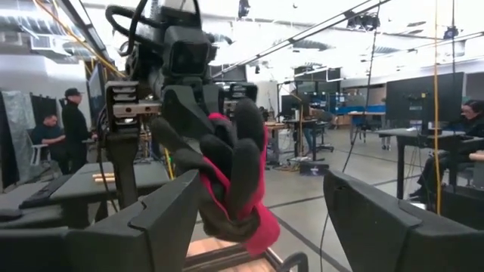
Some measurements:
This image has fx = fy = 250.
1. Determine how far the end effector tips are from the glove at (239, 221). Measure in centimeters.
About 10.2 cm.
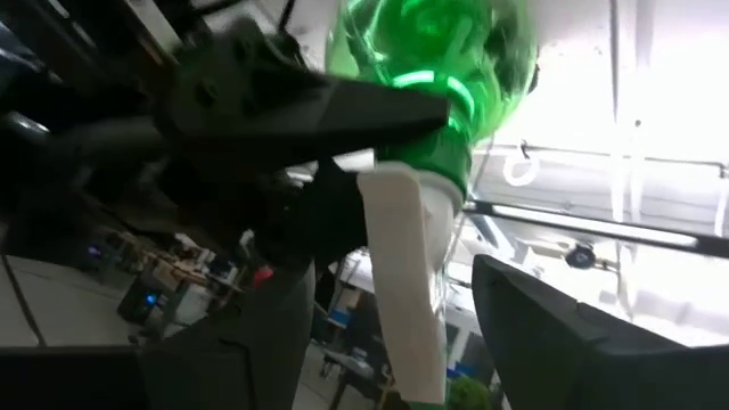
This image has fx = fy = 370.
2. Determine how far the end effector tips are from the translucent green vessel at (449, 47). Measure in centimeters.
About 8.0 cm.
